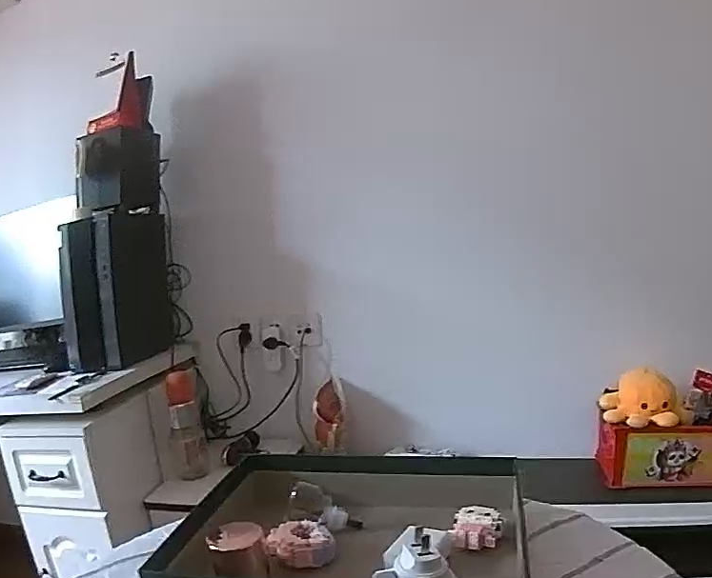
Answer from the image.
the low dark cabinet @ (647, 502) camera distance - 1.11 m.
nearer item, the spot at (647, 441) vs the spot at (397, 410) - The spot at (647, 441).
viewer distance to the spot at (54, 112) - 1.70 m.
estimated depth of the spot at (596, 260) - 1.37 m.
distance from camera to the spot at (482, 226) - 1.43 m.
